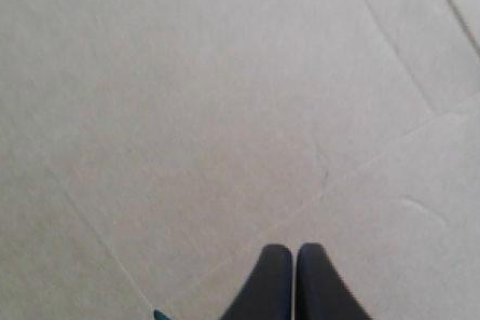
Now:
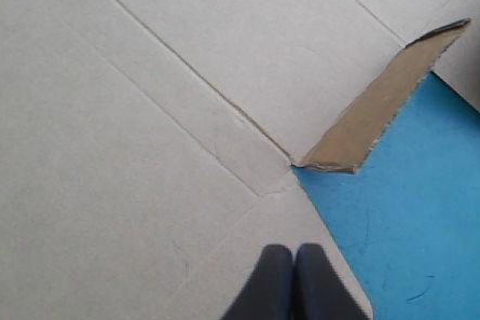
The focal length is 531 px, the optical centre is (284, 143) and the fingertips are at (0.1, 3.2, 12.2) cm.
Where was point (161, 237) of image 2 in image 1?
[303, 133]
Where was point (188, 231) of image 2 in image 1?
[337, 134]
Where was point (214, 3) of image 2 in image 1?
out of view
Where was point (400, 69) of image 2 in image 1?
out of view
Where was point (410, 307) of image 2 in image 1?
out of view
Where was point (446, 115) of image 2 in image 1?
out of view
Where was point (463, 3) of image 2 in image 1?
out of view
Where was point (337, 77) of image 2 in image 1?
out of view
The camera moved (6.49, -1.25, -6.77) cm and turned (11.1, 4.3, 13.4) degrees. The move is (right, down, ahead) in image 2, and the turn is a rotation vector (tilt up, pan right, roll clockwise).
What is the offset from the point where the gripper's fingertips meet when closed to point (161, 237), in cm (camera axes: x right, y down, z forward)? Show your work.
Match in image 1: (303, 133)
Lens distortion: small
Without the rotation = (303, 133) rotated by (-11.1, -4.3, -13.4) degrees = (273, 236)
Disparity in x = 273 - 161 = 112 px
Pixels from centre = 273 - 284 = -11 px
Depth = (focal length * move right - pixels from centre * move ahead) / disparity = (531 * 6.49 - (-11) * (-6.77)) / 112 = (3446.19 - 74.47) / 112 = 3371.72 / 112 = 30.1 cm
Right of the camera = (x - centre x) * depth / focal length = (161 - 284) * 30.1 / 531 = -7.0 cm
Down from the camera = (y - centre y) * depth / focal length = (237 - 143) * 30.1 / 531 = 5.3 cm
Offset = (right, down, depth) - fingertips = (-7.0, 5.3, 30.1) - (0.1, 3.2, 12.2) = (-7.1, 2.1, 17.9) cm
Is that point where the fingertips would close? no
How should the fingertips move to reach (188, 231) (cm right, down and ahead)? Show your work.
Match in image 1: (337, 134)
Lens distortion: small
Without the rotation = (337, 134) rotated by (-11.1, -4.3, -13.4) degrees = (306, 229)
Disparity in x = 306 - 188 = 118 px
Pixels from centre = 306 - 284 = 22 px
Depth = (focal length * move right - pixels from centre * move ahead) / disparity = (531 * 6.49 - 22 * (-6.77)) / 118 = (3446.19 - (-148.94)) / 118 = 3595.13 / 118 = 30.5 cm
Right of the camera = (x - centre x) * depth / focal length = (188 - 284) * 30.5 / 531 = -5.5 cm
Down from the camera = (y - centre y) * depth / focal length = (231 - 143) * 30.5 / 531 = 5.1 cm
Offset = (right, down, depth) - fingertips = (-5.5, 5.1, 30.5) - (0.1, 3.2, 12.2) = (-5.6, 1.9, 18.3) cm
Is that point where the fingertips would close? no
